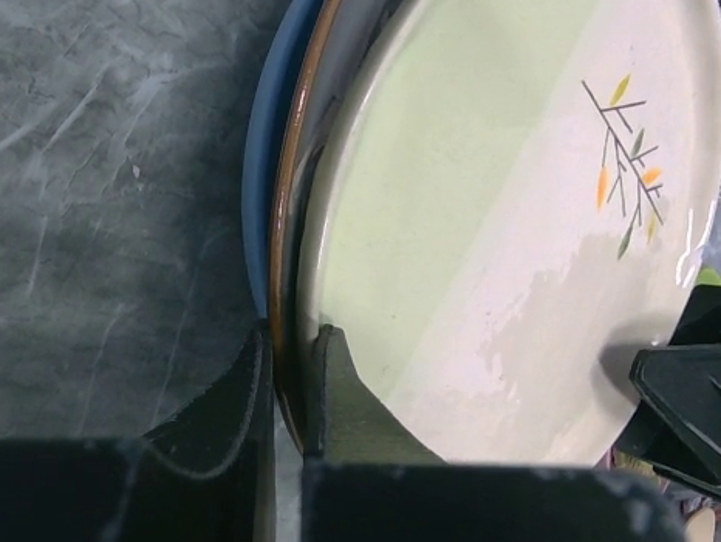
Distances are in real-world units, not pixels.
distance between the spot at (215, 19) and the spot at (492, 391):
152 millimeters
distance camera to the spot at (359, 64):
137 millimeters
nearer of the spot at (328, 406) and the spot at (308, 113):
The spot at (328, 406)
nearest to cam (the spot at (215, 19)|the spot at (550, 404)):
The spot at (215, 19)
